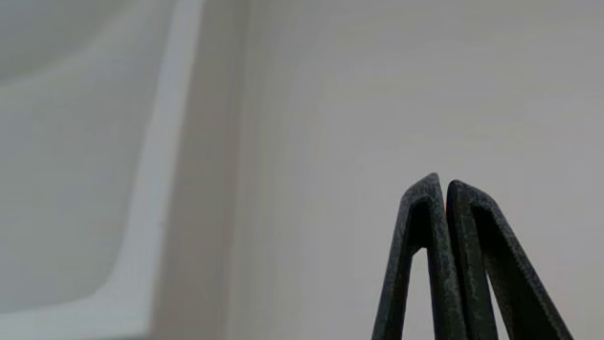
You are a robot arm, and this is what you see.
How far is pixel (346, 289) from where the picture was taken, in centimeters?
Roughly 26.9 centimeters.
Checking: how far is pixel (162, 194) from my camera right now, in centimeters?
Roughly 22.8 centimeters.
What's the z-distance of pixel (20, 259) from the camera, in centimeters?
Roughly 36.4 centimeters.
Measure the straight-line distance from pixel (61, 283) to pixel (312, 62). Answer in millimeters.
Roughly 187 millimeters.
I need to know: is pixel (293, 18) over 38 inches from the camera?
No.
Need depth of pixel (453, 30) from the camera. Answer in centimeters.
Roughly 38.1 centimeters.
